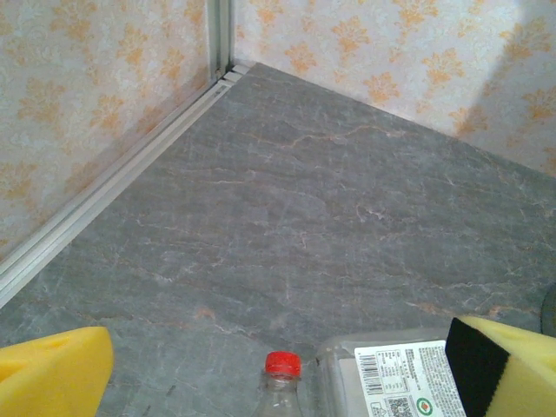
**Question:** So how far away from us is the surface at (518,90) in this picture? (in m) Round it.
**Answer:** Looks like 0.46 m.

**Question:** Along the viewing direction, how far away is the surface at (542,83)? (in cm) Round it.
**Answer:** Roughly 45 cm from the viewpoint.

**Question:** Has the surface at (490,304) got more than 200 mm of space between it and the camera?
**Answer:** Yes

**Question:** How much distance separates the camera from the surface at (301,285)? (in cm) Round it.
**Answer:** Roughly 37 cm.

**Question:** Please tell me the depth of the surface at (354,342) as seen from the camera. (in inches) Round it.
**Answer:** The camera is 11 in from the surface at (354,342).

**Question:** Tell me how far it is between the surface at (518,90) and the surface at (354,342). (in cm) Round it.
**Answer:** Around 42 cm.

